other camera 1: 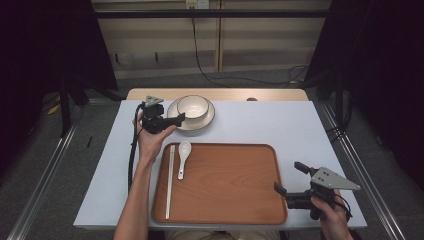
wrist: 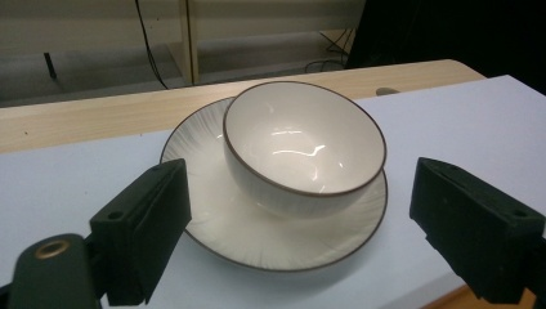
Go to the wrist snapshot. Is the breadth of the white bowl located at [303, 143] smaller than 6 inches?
yes

